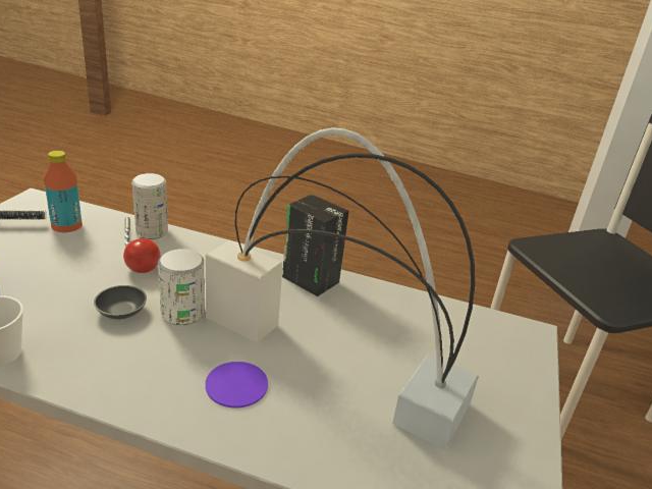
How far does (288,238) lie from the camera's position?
3.562 ft

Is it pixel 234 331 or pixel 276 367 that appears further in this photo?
pixel 234 331

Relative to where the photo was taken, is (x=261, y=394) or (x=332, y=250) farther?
(x=332, y=250)

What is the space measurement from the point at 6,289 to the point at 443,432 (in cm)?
77.2

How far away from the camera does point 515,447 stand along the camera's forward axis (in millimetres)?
827

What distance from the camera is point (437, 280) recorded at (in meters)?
2.39

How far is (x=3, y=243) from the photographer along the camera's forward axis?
3.739ft

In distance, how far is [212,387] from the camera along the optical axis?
33.92 inches

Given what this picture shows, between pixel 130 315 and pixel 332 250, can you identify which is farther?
pixel 332 250

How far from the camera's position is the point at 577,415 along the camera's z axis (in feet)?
5.94

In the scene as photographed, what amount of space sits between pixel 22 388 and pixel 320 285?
50.8 centimetres

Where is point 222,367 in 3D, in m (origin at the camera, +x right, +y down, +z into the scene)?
(-0.160, 0.189, 0.900)

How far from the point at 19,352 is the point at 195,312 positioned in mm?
267

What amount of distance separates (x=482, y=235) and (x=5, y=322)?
2.25m

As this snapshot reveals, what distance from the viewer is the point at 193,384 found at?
86.8cm

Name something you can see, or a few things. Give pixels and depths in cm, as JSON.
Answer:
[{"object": "can", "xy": [181, 286], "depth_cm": 93.9}, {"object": "box", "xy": [311, 251], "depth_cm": 105.9}]

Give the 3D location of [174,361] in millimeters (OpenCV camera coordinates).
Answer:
(-235, 181, 907)

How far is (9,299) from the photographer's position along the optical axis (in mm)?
880
